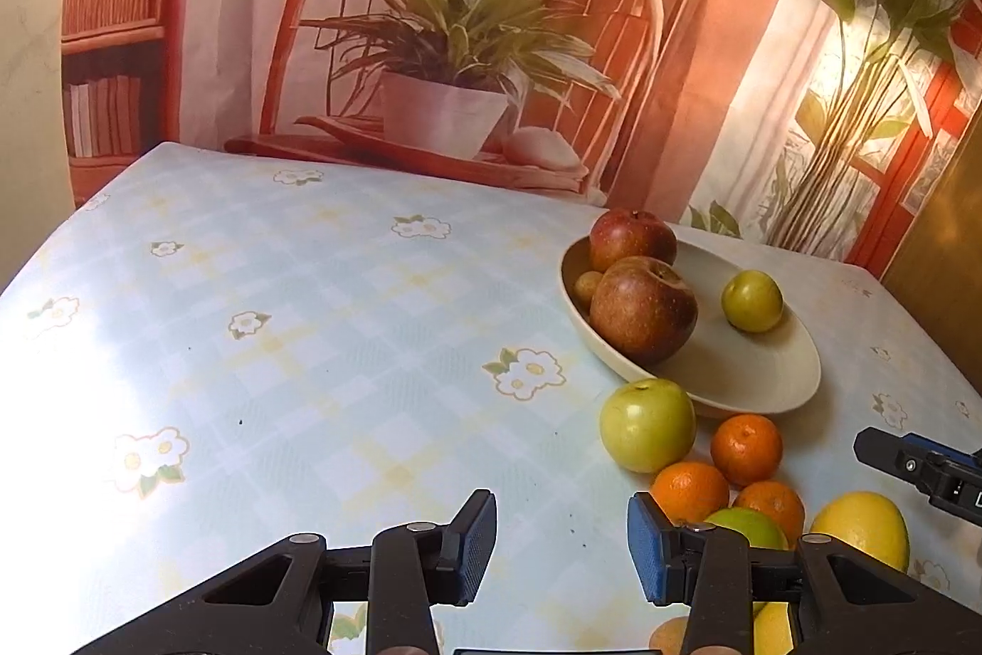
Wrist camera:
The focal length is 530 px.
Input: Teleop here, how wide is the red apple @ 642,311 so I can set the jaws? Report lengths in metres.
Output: approximately 0.061 metres
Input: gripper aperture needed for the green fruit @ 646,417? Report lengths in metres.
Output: approximately 0.046 metres
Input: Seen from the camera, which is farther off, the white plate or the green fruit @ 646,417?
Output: the white plate
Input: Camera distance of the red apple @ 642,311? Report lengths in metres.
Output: approximately 0.285 metres
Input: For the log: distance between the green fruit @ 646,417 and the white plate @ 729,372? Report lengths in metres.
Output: approximately 0.134 metres
